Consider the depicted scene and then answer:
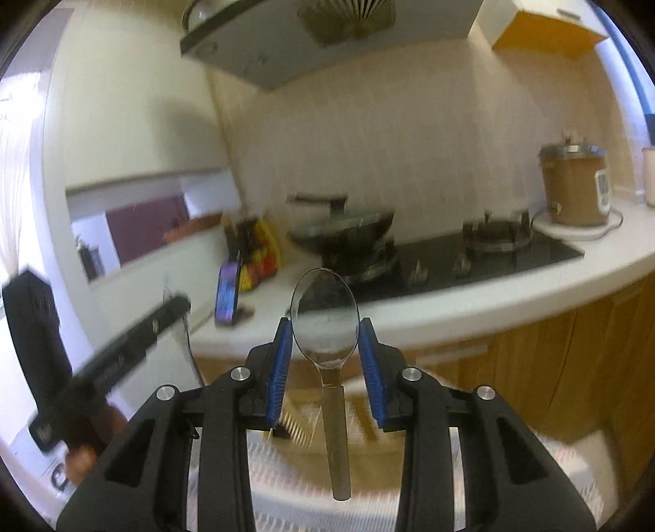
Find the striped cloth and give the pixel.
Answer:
(287,471)

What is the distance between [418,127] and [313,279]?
2.886ft

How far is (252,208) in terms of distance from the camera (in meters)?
1.065

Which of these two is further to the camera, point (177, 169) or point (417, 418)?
point (177, 169)

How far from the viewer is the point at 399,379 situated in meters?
0.076

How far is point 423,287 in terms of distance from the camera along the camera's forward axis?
1.615 ft

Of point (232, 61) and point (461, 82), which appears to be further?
point (461, 82)

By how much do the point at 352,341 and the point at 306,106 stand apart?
0.988 metres

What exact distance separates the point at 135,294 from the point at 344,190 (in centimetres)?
79.1

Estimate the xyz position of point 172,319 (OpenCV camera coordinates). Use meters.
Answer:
(-0.117, 0.041, 0.164)

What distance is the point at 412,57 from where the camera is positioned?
26.26 inches

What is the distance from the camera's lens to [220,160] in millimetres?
948

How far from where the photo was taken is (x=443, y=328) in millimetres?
383

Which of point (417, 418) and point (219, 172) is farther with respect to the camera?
point (219, 172)

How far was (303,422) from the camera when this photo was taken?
10.41 inches

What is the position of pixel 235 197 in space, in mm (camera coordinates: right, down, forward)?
(-400, -303, 1033)

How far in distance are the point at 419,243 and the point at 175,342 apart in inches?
32.09

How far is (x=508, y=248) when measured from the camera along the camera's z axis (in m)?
0.500
